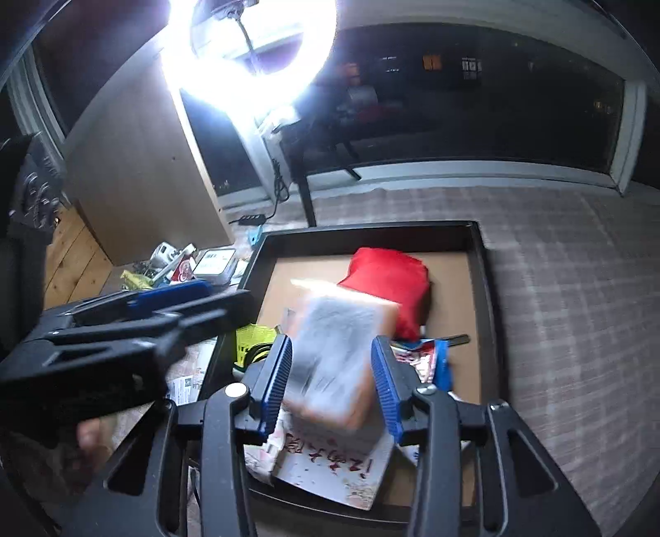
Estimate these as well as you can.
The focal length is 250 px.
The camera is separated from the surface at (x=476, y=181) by 41.7 centimeters.
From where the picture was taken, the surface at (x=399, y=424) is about 6.8 centimeters away.
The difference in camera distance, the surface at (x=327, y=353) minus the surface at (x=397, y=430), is 13.8 centimeters.
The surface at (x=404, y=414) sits 7.0 centimeters from the camera.
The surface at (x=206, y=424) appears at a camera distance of 6.0 centimeters.
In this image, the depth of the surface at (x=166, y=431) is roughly 5.4 centimeters.
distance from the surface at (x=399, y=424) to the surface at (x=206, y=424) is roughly 5.9 centimeters
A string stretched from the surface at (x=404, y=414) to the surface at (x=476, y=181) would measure 49.2 centimeters.
